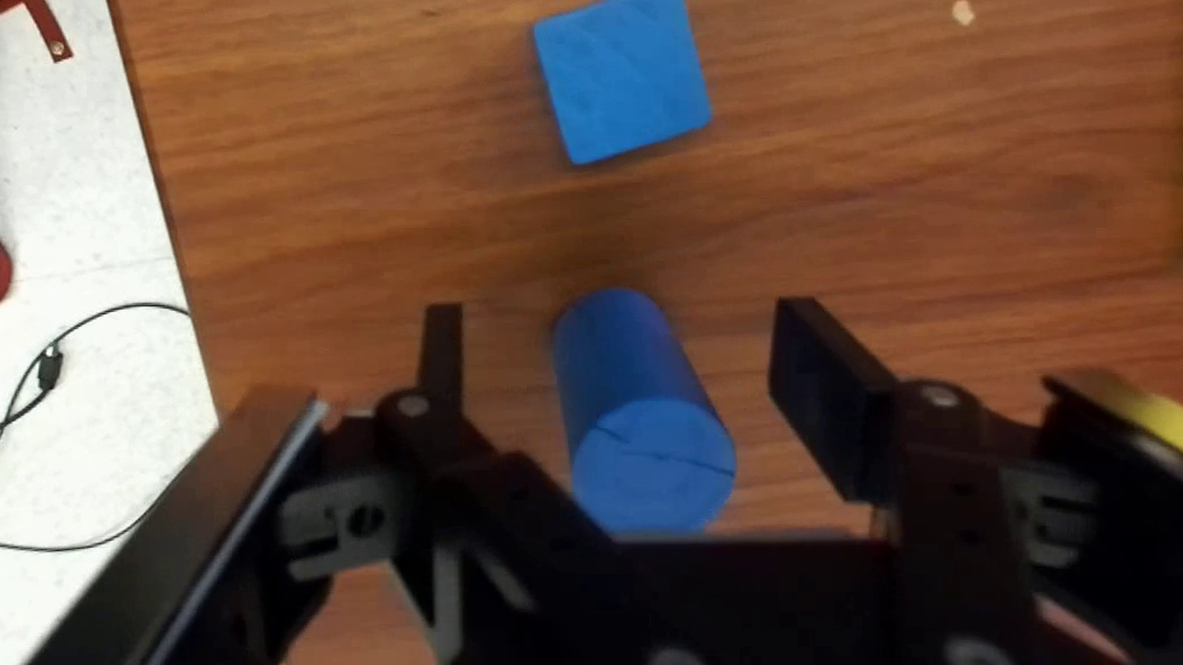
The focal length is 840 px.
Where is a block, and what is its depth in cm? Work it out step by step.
Position in the image: (616, 48)
Endpoints: (549, 96), (696, 51)
Size in pixels = sqrt((696 - 549)^2 + (96 - 51)^2) = 154 px
Actual size: about 2.8 cm
Depth = focal length * actual size / size in pixels = 840 * 2.8 / 154 = 15.3 cm
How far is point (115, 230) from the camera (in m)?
0.969
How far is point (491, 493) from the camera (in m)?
0.094
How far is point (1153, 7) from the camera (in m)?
0.177
